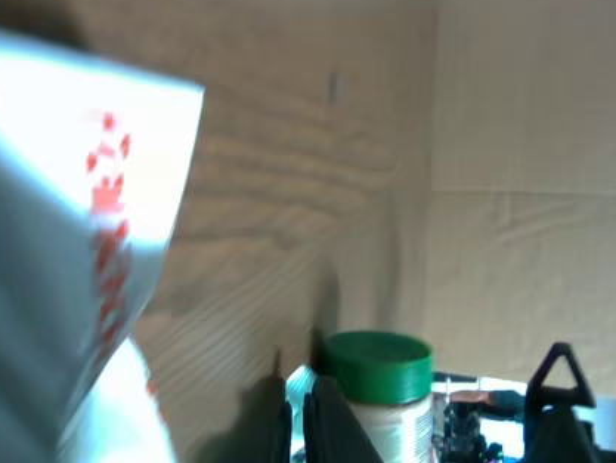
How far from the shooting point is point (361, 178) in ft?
1.25

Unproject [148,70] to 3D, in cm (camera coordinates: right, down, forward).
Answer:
(-4.3, -4.3, 12.7)

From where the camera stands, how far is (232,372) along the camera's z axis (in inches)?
7.27

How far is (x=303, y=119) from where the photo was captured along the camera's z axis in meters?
0.25

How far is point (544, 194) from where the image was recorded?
0.94 m

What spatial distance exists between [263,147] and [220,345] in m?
0.08

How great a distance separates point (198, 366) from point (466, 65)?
0.93 m

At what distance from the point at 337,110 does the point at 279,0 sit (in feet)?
0.34

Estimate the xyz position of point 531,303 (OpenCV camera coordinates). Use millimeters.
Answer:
(454, 148, 988)

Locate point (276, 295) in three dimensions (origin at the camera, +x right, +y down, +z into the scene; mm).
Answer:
(-15, 30, 224)

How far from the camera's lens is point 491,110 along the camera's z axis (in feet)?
3.10

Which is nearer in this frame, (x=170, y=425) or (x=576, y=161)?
(x=170, y=425)

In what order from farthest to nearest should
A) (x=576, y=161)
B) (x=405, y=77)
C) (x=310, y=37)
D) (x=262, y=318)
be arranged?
(x=576, y=161) → (x=405, y=77) → (x=310, y=37) → (x=262, y=318)

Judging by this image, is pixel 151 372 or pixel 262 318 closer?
pixel 151 372

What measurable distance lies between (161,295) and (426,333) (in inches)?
39.72

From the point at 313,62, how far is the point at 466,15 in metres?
0.80

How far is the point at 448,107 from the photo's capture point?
0.97 meters

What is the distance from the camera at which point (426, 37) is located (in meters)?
0.76

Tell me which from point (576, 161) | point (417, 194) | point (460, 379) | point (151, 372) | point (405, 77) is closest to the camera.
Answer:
point (151, 372)

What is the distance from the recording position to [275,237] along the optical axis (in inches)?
8.59

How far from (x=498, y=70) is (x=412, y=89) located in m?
0.38

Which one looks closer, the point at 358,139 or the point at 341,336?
the point at 341,336

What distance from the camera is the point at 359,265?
39.2cm
